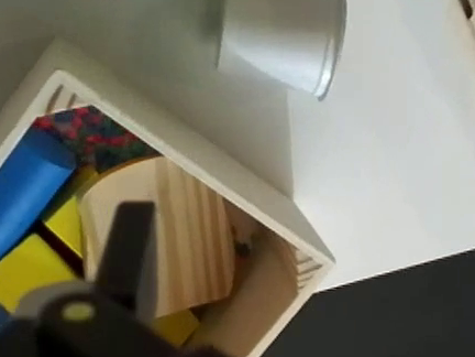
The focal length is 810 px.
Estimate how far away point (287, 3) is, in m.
0.307
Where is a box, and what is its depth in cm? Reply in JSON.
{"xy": [179, 152], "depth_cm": 29.0}
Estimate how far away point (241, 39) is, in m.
0.307
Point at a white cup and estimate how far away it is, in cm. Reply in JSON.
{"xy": [285, 32], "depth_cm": 30.5}
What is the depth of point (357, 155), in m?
0.376
